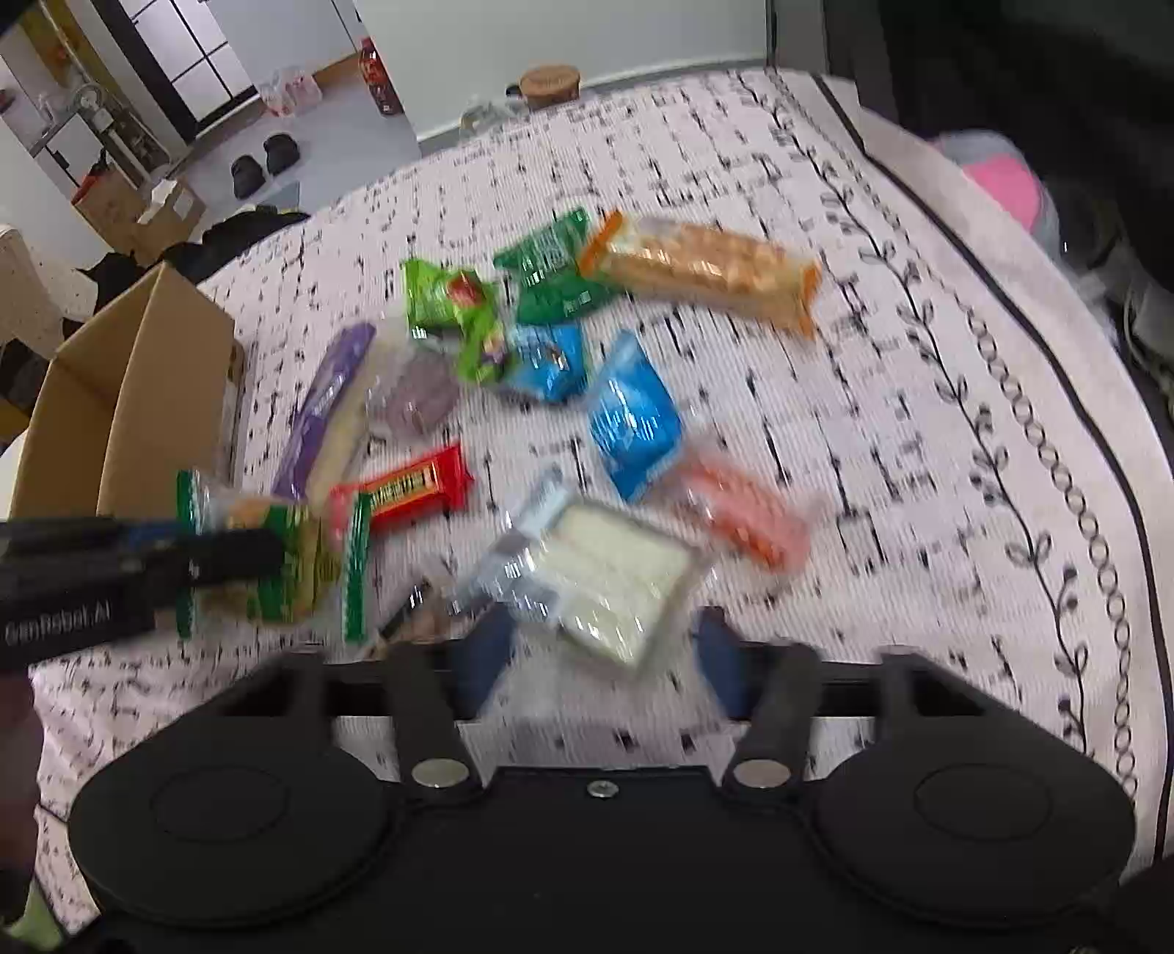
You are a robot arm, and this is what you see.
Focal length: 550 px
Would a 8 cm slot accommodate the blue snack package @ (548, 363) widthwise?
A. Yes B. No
A

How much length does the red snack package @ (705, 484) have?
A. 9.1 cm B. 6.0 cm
B

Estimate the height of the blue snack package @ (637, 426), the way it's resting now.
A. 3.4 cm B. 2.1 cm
B

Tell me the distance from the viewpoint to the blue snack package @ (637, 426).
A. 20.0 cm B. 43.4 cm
A

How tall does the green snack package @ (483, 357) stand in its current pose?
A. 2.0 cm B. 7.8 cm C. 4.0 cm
A

